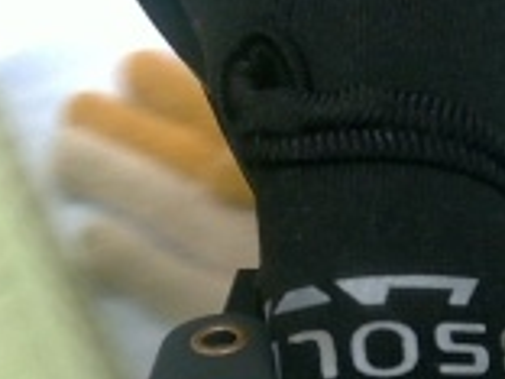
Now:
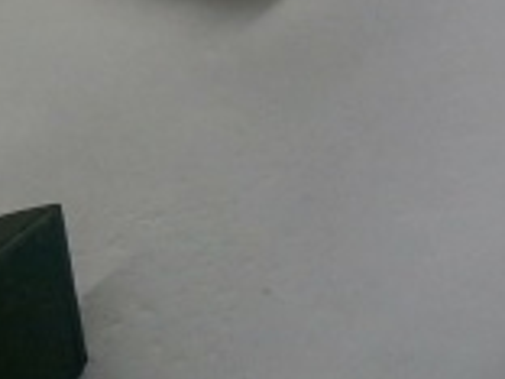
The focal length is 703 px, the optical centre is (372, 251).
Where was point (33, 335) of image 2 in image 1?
on the gripper
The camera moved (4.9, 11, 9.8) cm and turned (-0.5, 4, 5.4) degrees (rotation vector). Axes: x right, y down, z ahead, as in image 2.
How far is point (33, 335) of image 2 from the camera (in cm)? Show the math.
Same point in image 1: it moves with the camera, so can't triangulate
Depth ≈ 7.6 cm
